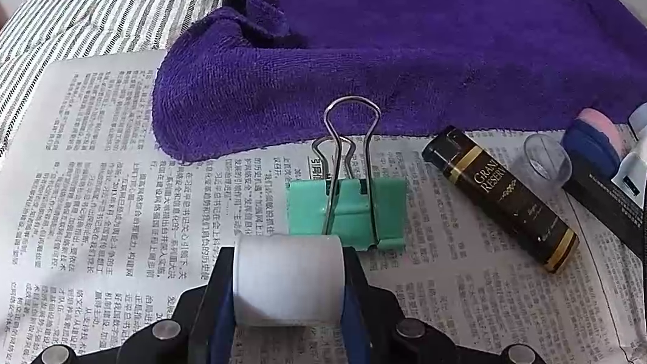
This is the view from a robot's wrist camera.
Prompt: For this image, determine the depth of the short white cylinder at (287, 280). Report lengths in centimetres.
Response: Maybe 9.6 centimetres.

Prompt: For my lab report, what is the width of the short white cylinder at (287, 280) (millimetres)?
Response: Roughly 30 millimetres.

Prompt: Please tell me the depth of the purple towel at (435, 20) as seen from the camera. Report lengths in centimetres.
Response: I'd estimate 20.9 centimetres.

